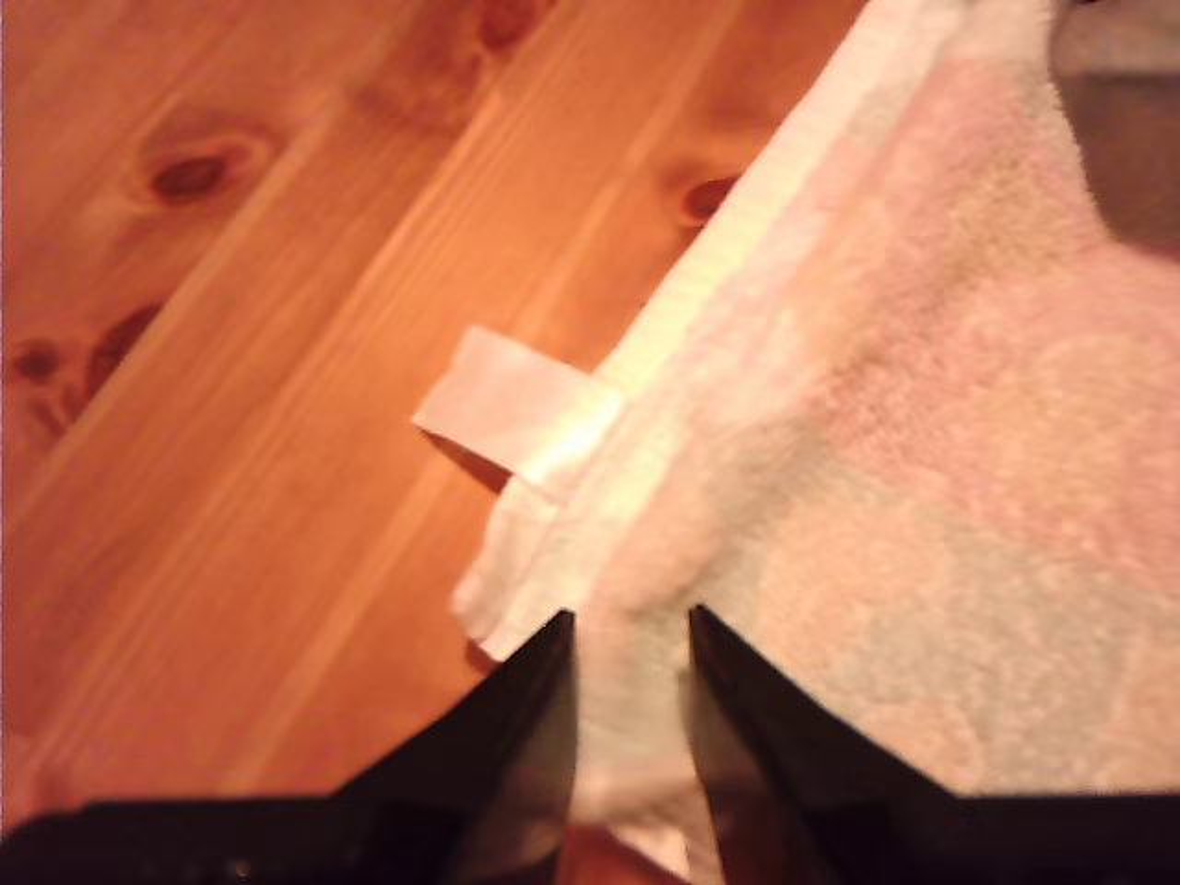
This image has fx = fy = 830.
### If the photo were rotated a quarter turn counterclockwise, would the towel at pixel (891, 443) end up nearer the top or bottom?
top

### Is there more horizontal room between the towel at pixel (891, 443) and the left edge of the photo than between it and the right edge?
yes

